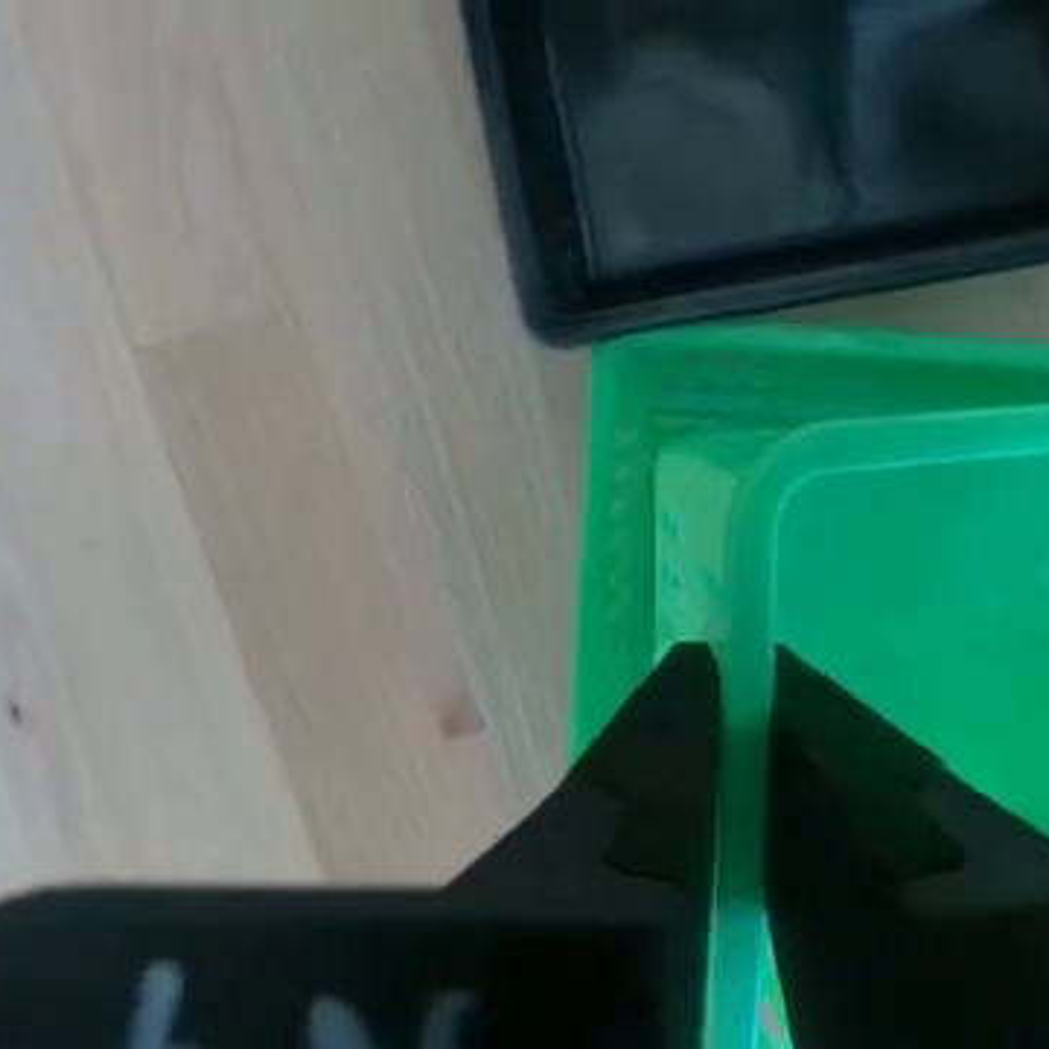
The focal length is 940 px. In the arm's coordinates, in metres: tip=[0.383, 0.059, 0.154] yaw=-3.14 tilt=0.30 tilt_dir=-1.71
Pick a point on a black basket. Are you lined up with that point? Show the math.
Black basket: at (764, 155)
Where the gripper would land: (653, 547)
Gap right in the picture ≈ 0.024 m
Gap up in the picture ≈ 0.096 m
Picture right, in the arm's axes = (cos(yaw), sin(yaw)) = (cos(-3.14), sin(-3.14)) = (-1.000, -0.002)
Picture up, in the arm's axes = (-sin(yaw), cos(yaw)) = (0.002, -1.000)
Move = gap right × picture right + gap up × picture up = 0.024 × (-1.000, -0.002) + 0.096 × (0.002, -1.000) = (-0.024, -0.096) m
Goal = tip + move = (0.383, 0.059) + (-0.024, -0.096) = (0.359, -0.037) m
Distance to move = √((-0.024)² + (-0.096)²) = 0.099 m
Lined up (within 0.02 m)? 0.099 ≥ 0.02, so no
